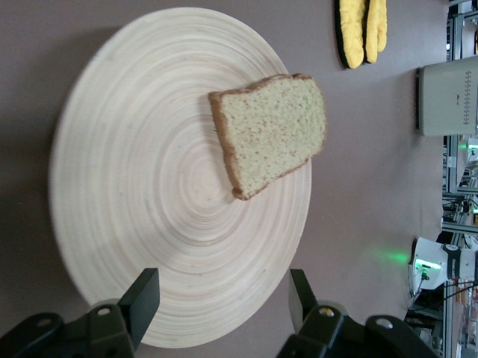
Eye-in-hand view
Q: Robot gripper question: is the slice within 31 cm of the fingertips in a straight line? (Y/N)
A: Y.
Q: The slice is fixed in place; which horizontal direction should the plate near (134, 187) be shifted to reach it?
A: Right.
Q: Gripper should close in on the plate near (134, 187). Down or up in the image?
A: Up.
